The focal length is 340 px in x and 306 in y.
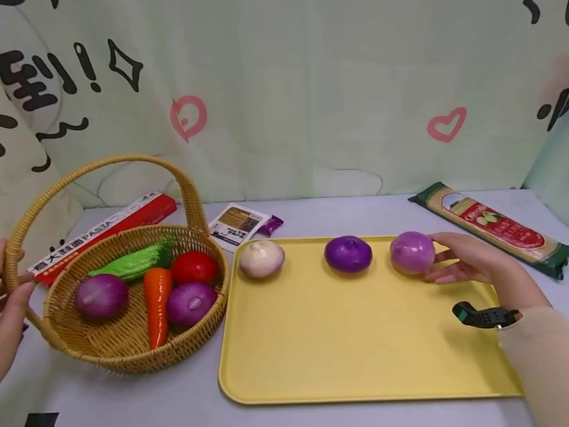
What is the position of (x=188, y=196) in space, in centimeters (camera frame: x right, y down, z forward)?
(-14.5, -2.9, 51.3)

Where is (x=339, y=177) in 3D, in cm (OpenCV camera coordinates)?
(11.7, -8.6, 72.0)

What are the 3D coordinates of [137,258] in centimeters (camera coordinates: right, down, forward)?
(-24.4, 8.2, 56.8)

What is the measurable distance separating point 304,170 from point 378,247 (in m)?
0.229

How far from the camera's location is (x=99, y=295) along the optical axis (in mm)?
495

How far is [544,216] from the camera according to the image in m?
0.703

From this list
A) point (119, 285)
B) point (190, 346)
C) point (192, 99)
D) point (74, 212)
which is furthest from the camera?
point (74, 212)

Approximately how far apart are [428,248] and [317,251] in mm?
188

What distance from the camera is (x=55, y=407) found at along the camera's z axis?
1.428 feet

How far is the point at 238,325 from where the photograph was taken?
507 millimetres

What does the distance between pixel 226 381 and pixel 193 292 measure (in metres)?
0.136

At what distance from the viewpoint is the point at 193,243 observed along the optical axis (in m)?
0.587

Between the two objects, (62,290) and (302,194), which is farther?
(302,194)

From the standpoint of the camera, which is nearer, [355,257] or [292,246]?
[355,257]

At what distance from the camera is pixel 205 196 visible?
29.07 inches

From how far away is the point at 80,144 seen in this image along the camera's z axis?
26.39 inches

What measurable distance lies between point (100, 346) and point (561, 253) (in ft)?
2.482

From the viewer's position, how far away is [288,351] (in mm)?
471

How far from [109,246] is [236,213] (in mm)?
242

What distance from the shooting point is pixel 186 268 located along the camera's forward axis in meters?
0.539

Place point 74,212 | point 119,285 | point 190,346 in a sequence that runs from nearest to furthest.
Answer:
point 190,346 < point 119,285 < point 74,212

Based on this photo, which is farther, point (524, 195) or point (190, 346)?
point (524, 195)

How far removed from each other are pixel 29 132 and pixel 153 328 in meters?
0.428
